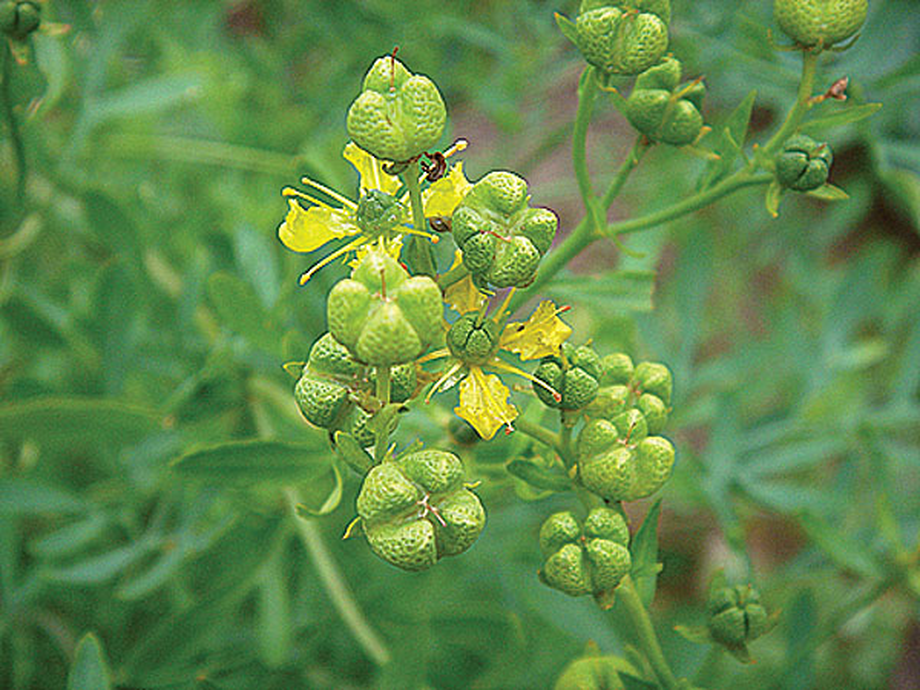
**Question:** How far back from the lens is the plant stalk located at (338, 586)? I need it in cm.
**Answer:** 13.6

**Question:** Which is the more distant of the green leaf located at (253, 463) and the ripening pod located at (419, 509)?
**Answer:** green leaf

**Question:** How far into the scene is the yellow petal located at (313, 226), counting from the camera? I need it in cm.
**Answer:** 9.5

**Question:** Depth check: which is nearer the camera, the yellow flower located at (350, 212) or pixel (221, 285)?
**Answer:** yellow flower located at (350, 212)

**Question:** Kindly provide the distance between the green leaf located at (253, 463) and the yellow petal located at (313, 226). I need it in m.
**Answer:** 0.030

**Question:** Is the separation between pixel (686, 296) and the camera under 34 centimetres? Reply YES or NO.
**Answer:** YES

